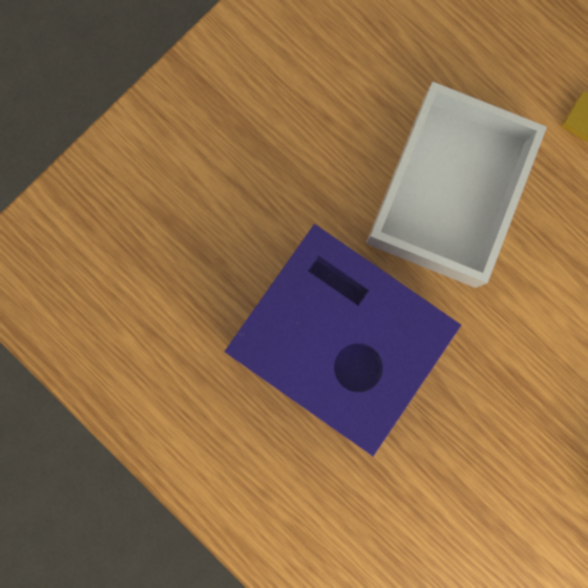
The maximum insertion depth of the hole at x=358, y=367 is 0.7 inches.
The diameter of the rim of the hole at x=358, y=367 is 1.1 inches.
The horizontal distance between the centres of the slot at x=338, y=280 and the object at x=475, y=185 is 4.1 inches.
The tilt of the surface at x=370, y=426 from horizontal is 0 degrees.
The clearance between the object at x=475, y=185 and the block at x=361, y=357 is 0.8 inches.
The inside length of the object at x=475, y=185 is 3.9 inches.
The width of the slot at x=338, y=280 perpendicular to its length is 0.4 inches.
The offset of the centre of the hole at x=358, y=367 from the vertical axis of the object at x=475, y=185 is 5.4 inches.
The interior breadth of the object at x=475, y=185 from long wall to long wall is 2.7 inches.
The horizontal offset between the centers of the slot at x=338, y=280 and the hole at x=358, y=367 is 2.0 inches.
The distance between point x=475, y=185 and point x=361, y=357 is 5.8 inches.
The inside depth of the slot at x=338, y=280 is 0.8 inches.
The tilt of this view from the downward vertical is 6 degrees.
